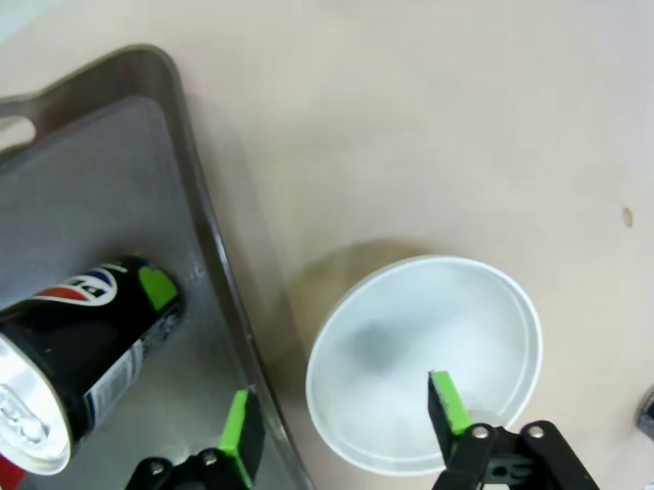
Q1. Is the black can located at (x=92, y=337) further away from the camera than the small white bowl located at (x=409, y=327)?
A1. No

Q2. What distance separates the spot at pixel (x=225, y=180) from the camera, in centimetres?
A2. About 18.0 cm

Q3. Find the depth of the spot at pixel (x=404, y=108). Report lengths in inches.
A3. About 7.0 in

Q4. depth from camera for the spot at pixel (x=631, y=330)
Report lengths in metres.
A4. About 0.210 m

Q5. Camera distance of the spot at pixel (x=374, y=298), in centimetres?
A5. About 18.9 cm

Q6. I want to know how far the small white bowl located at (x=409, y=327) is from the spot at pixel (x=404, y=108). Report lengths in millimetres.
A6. About 116 mm

